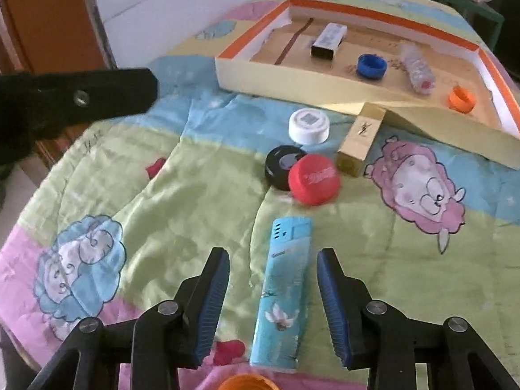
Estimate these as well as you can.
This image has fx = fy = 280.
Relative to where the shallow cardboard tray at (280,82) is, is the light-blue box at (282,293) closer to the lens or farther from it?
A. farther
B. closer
B. closer
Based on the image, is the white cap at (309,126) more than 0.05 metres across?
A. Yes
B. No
B. No
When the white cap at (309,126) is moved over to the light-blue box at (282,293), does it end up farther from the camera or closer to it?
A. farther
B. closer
B. closer
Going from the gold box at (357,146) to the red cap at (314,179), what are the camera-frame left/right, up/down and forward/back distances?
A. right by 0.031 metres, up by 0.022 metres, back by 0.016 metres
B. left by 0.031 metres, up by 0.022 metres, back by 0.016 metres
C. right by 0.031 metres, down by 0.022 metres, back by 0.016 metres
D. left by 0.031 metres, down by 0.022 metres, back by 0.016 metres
D. left by 0.031 metres, down by 0.022 metres, back by 0.016 metres
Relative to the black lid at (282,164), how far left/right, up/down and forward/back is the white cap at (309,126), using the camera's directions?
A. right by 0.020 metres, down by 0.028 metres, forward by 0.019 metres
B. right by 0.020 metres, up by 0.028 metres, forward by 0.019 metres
B. right by 0.020 metres, up by 0.028 metres, forward by 0.019 metres
